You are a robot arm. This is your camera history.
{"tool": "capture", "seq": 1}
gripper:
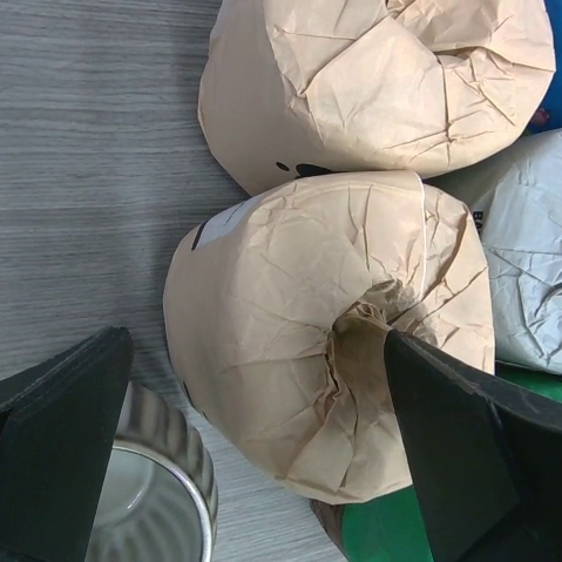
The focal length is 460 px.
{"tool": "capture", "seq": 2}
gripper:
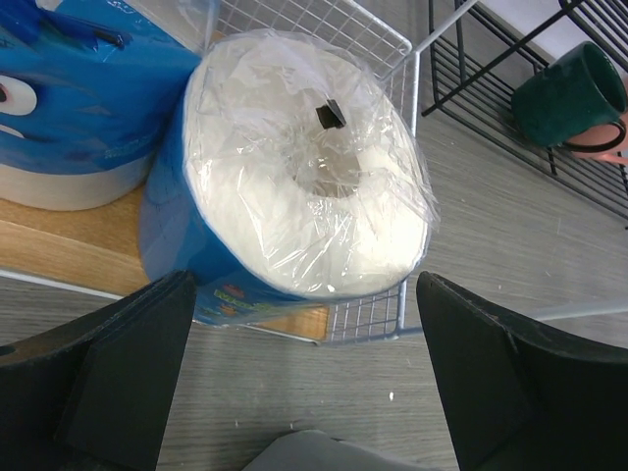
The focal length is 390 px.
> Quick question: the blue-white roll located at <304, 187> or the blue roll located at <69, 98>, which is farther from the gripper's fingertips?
The blue roll.
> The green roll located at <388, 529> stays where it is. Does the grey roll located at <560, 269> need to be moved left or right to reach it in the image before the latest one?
Left.
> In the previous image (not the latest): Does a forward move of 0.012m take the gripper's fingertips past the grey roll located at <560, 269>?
No.
